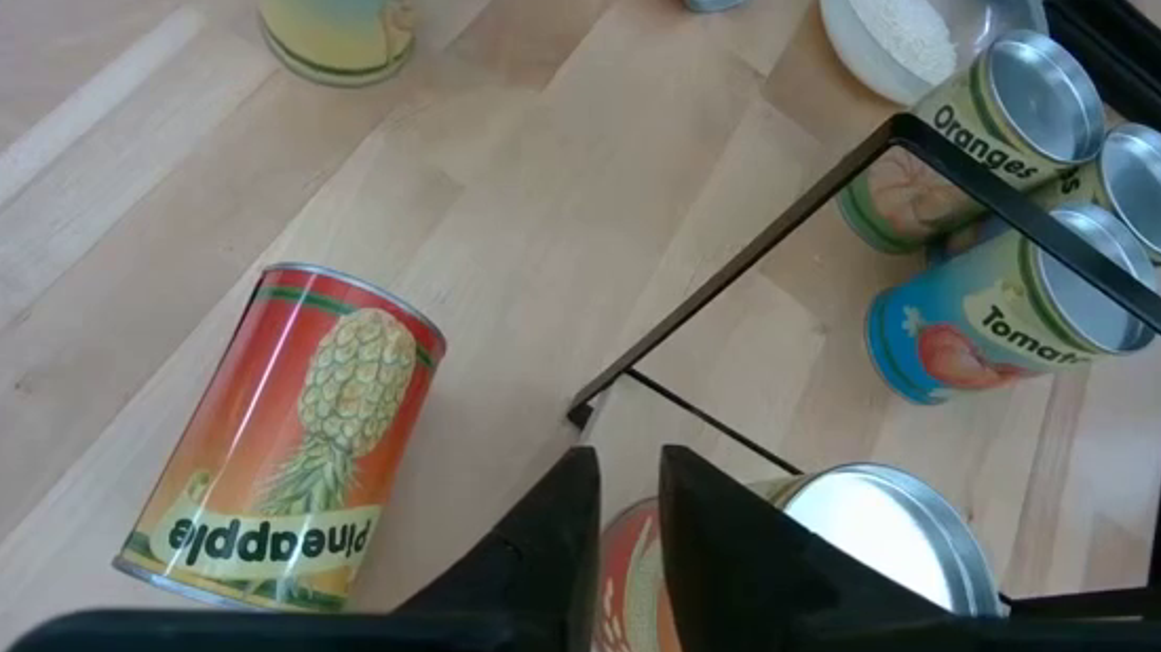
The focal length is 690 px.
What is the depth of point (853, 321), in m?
0.36
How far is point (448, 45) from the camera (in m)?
0.32
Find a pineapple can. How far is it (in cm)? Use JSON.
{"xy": [292, 442], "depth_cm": 19.3}
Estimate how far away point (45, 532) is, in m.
0.22
